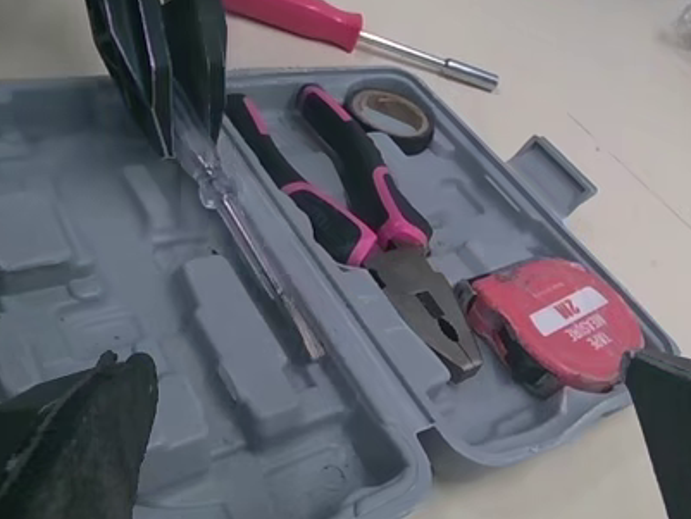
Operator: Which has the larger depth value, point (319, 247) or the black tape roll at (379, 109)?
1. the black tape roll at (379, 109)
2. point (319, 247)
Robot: 1. the black tape roll at (379, 109)
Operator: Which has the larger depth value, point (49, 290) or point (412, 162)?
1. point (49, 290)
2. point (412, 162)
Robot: 2. point (412, 162)
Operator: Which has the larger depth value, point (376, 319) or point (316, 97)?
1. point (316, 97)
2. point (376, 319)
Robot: 1. point (316, 97)
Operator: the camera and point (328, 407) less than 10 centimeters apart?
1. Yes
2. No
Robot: 2. No
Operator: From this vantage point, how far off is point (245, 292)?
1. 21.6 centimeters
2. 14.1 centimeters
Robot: 1. 21.6 centimeters
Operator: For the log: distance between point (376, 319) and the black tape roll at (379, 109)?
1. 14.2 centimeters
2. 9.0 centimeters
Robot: 1. 14.2 centimeters
